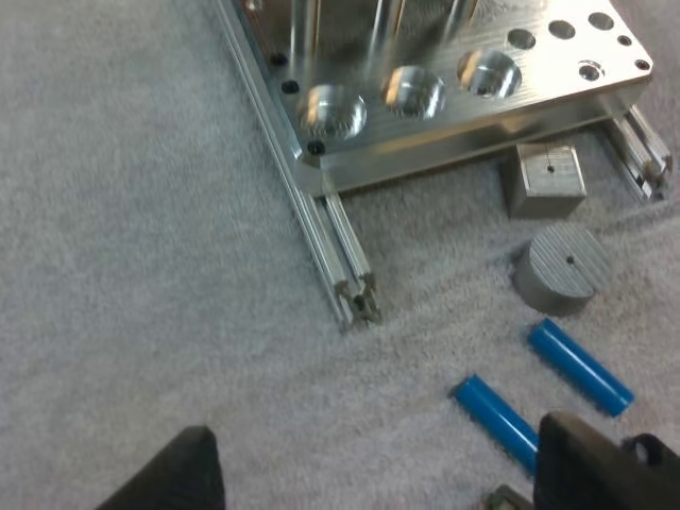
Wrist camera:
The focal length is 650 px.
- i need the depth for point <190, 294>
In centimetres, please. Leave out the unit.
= 37.9
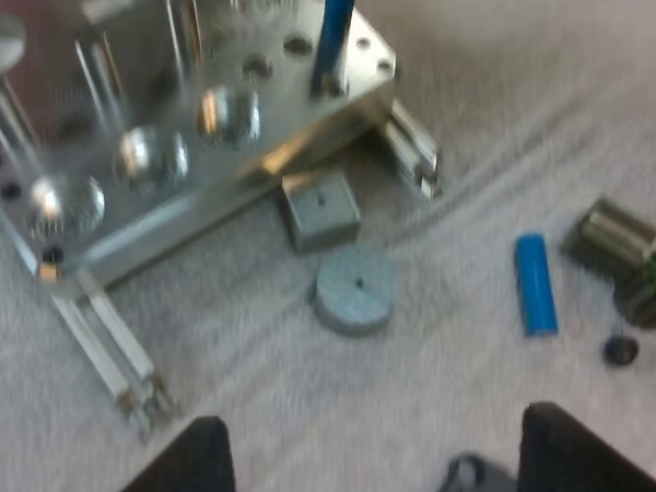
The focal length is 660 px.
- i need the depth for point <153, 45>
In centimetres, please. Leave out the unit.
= 41.2
